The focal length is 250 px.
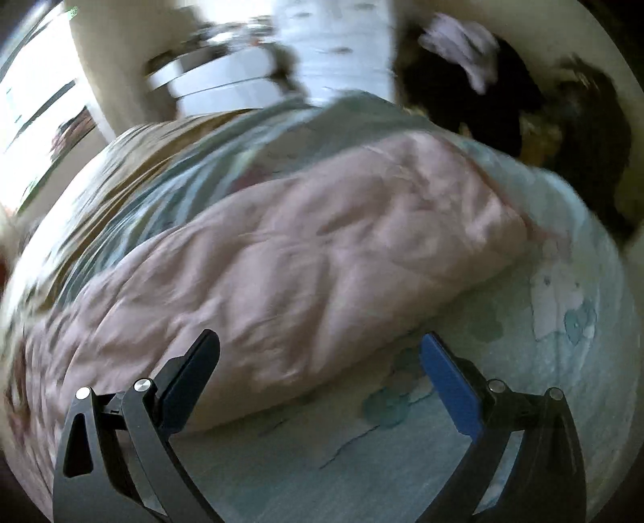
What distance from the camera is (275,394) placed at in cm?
10.5

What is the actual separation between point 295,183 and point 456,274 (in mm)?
120

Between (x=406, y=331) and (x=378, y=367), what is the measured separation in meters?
0.024

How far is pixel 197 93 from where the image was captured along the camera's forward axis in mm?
1228

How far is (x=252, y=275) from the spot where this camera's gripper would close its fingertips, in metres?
0.048

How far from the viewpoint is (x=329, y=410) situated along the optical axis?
11.0cm

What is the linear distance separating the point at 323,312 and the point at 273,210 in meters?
0.077

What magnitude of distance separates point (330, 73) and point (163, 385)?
1.102m

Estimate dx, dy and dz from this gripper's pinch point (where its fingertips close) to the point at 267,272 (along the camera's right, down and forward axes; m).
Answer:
(-0.029, -0.032, 0.000)

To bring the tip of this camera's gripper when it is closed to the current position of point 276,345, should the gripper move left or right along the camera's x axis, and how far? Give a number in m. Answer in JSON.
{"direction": "left", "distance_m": 0.021}

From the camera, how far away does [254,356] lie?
0.357 feet

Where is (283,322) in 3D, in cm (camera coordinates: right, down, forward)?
(-1.7, 2.8, 11.5)

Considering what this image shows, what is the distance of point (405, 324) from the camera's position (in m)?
0.117

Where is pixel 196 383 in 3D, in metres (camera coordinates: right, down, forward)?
(-0.049, 0.047, 0.081)

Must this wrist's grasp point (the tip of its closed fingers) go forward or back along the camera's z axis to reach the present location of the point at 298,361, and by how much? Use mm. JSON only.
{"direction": "back", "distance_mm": 21}

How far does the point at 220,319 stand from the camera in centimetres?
11.9

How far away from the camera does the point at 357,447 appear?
9.6 cm

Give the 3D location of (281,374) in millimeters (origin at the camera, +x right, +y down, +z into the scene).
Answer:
(-18, 51, 106)

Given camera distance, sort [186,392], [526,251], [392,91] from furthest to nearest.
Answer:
[392,91] > [526,251] > [186,392]

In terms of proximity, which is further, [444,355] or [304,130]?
[304,130]

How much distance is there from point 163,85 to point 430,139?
263.9 cm

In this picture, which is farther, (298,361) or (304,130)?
(304,130)

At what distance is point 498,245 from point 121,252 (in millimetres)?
336

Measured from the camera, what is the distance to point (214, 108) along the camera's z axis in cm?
125.3

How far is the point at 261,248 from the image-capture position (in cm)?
13.9

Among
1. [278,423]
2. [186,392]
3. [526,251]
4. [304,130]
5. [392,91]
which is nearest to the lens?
[186,392]

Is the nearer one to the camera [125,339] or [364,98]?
[125,339]
